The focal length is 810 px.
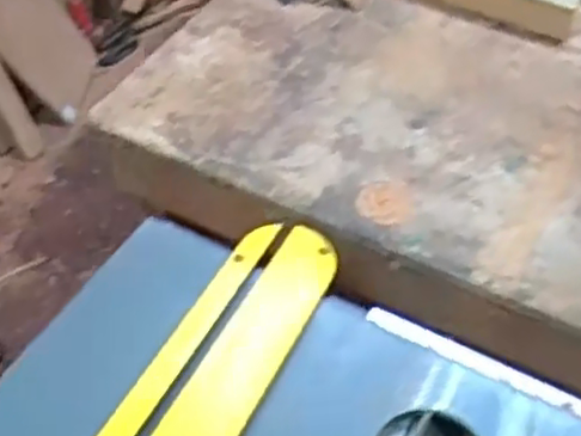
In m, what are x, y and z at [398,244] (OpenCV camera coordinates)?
(0.115, 0.028, 0.858)

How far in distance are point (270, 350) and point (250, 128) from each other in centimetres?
35.1

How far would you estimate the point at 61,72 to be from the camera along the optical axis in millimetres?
2441

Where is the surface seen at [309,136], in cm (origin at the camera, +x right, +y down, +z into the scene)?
(2.2, -9.7, 96.1)

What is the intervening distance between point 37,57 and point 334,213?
1747 millimetres

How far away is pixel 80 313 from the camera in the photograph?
698 mm

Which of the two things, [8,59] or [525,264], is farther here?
[8,59]

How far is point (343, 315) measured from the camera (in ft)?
2.505

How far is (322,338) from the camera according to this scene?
734 mm

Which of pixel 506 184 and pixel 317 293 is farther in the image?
pixel 506 184

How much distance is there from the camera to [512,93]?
3.464 ft

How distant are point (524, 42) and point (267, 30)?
1.173 feet

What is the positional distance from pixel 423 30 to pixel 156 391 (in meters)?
0.692

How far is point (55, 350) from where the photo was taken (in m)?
0.659

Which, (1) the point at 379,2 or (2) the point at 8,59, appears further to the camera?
(2) the point at 8,59

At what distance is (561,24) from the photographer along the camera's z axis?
111.4cm

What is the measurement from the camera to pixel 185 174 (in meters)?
0.931

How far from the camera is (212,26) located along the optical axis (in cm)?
113.4

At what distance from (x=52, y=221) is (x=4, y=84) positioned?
45.8cm

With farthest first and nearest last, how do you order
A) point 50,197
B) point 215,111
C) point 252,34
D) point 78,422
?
point 50,197 > point 252,34 > point 215,111 > point 78,422

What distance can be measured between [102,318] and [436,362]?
30.0 centimetres

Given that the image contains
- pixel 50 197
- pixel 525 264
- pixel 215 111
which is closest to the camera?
pixel 525 264

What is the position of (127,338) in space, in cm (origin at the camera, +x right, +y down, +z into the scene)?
(-13.8, 10.2, 68.6)
